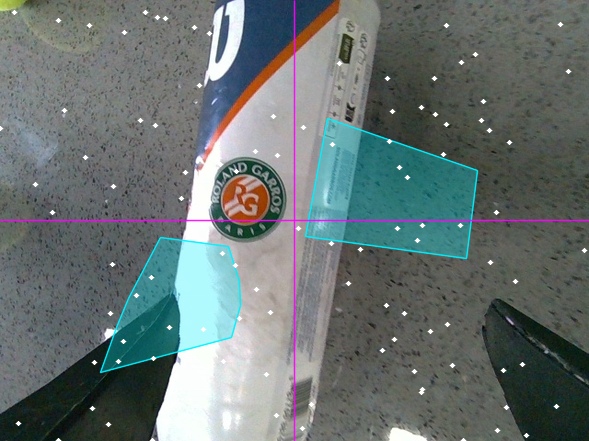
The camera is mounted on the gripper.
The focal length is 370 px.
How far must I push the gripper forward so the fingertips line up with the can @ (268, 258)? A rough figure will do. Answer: Estimated 34 millimetres.
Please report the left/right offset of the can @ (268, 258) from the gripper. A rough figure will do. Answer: 18 millimetres left to line up with the can @ (268, 258).
